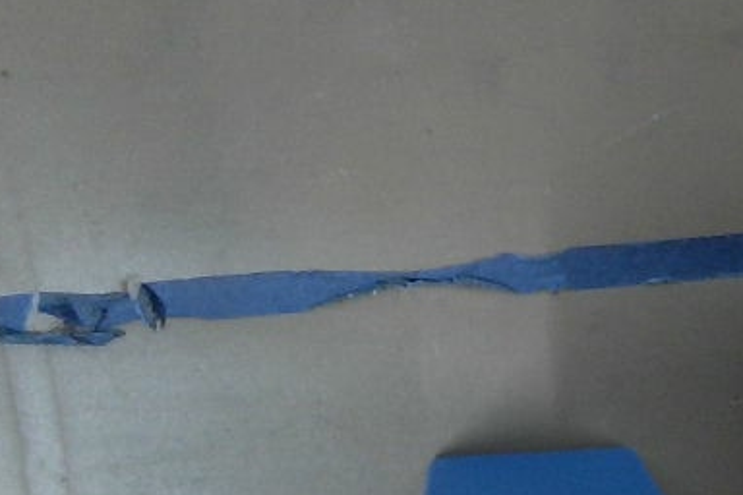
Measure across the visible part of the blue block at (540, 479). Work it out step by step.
Actual span ≈ 4.9 cm
Edges: (427, 484), (651, 476)
Span in the image = √((651 - 427)² + (484 - 476)²) = 224 px
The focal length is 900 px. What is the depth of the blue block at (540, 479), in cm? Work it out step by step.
Depth = focal length · actual span / span in the image = 900 · 4.9 / 224 = 19.7 cm
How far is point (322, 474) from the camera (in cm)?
21.7
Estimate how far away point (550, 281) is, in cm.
20.8
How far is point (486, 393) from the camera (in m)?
0.214
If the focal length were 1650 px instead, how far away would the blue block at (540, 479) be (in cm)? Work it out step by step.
Depth = focal length · actual span / span in the image = 1650 · 4.9 / 224 = 36.1 cm
